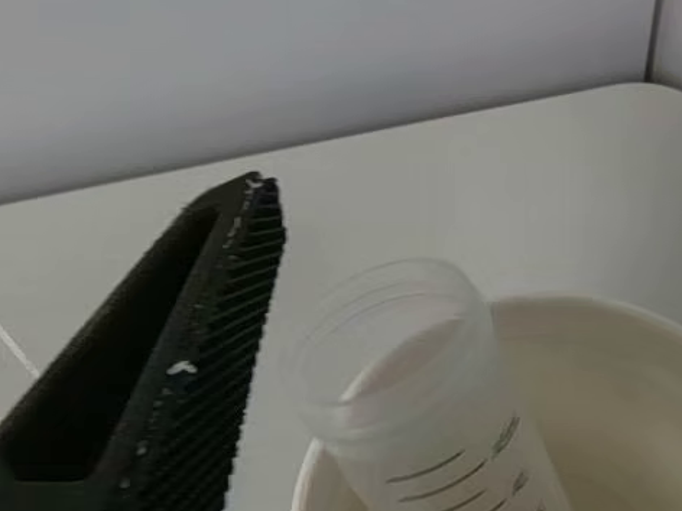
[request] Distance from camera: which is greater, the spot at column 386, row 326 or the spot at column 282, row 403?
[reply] The spot at column 282, row 403.
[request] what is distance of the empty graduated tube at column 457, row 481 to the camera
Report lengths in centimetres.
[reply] 14.4 cm.
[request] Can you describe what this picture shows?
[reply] A translucent plastic tube with dark graduation marks leans in a pale round bowl on a white surface, with a black ridged gripper finger at the left.
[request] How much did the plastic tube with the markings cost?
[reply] I can't tell the tube's price from a photo.
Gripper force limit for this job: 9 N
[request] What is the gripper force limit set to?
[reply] 9 N
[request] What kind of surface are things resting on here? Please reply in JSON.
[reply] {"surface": "smooth, white or light grey"}
